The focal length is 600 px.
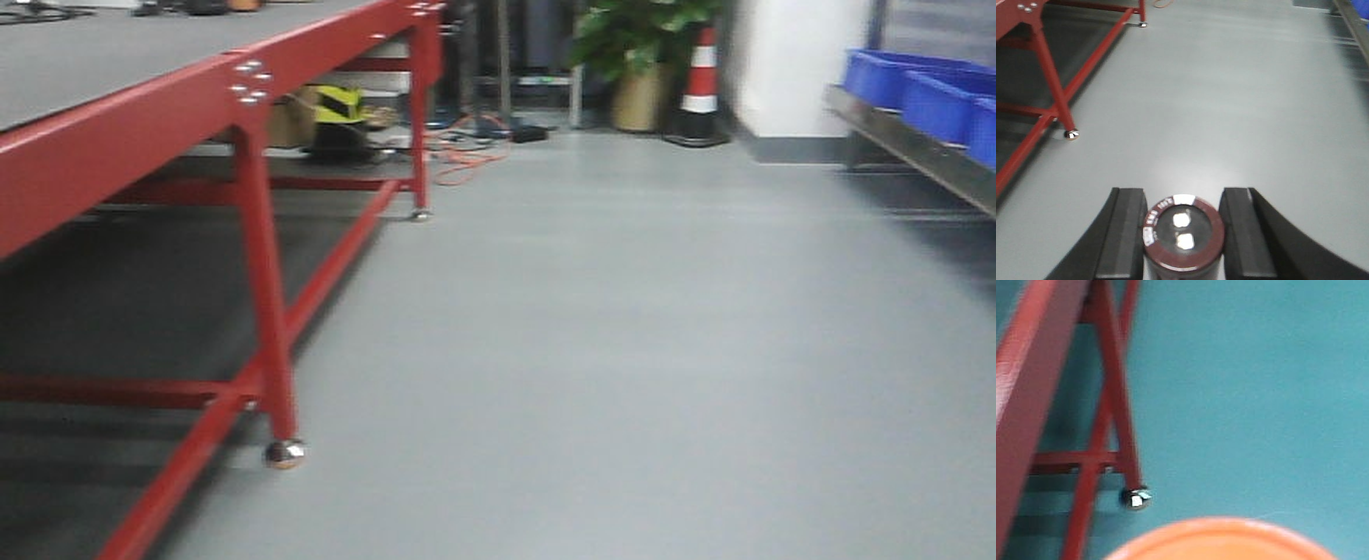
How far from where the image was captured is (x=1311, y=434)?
1.665 m

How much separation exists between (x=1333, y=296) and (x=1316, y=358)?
43.1cm

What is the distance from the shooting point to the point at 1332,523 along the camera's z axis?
4.686 feet

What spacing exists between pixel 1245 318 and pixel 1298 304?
0.731 ft

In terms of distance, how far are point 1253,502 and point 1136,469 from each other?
30.2cm

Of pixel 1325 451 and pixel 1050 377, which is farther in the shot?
pixel 1325 451

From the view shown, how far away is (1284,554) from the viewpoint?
0.100 m

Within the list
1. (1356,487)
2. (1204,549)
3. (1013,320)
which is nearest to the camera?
(1204,549)

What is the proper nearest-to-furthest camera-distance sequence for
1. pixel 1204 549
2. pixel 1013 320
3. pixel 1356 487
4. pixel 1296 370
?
pixel 1204 549 → pixel 1013 320 → pixel 1356 487 → pixel 1296 370

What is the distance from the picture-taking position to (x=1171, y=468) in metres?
1.593

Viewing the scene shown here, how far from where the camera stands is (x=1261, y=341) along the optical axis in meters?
2.058

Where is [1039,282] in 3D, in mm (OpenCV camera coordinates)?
(-184, -178, 806)

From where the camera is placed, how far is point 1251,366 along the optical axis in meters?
1.942

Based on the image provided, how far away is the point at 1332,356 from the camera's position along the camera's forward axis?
1965 mm

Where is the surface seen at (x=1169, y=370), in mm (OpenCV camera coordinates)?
(-40, -158, 1937)

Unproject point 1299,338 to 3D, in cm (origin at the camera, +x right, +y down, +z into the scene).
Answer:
(39.9, -27.8, 206.4)

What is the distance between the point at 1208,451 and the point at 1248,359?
1.543 ft

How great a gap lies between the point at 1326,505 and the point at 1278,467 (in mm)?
169

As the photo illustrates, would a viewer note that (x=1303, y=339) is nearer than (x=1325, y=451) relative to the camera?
No

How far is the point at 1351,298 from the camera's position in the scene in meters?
2.259

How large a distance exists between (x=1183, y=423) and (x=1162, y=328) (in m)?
0.534

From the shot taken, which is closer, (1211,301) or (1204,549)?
(1204,549)

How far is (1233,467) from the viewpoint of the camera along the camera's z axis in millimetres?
1586
